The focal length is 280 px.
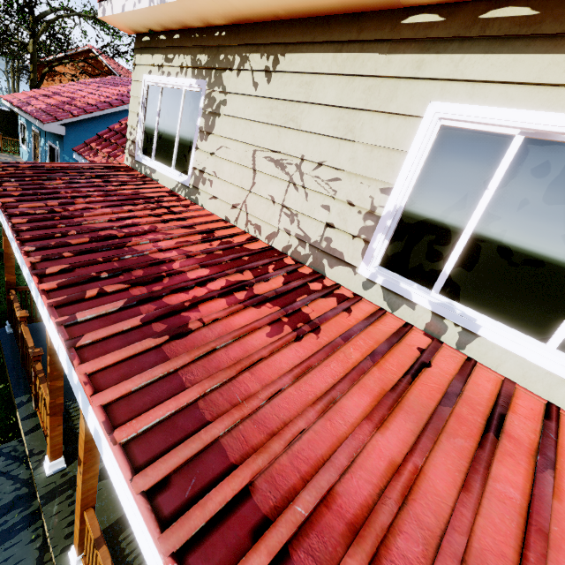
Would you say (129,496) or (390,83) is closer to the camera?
(129,496)

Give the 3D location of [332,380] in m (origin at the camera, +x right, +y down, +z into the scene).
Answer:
(0.30, 0.59, 1.68)

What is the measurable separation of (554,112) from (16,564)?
20.1ft

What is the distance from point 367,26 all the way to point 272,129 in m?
1.20

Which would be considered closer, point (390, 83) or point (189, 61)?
point (390, 83)

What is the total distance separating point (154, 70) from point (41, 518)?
647 centimetres

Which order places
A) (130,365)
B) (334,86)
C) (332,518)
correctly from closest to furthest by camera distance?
(332,518) < (130,365) < (334,86)

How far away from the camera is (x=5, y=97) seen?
1520 cm

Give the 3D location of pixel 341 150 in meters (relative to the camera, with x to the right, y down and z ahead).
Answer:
(0.54, -1.21, 2.58)

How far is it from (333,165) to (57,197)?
340cm

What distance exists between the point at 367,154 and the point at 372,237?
2.34 ft

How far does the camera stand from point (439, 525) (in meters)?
1.13

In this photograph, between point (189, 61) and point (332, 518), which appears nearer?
point (332, 518)

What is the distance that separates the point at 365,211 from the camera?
2.49 m

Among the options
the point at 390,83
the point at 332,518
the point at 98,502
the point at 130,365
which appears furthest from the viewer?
the point at 98,502

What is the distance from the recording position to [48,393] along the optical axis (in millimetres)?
3172

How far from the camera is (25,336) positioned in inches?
170

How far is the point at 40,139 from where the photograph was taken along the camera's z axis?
13461 mm

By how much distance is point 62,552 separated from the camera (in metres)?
3.04

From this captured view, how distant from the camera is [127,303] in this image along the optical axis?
6.51 feet

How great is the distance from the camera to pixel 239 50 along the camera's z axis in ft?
10.9

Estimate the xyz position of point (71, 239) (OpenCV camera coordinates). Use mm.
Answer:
(-2019, -409, 2697)

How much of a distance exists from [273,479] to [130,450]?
0.62 metres
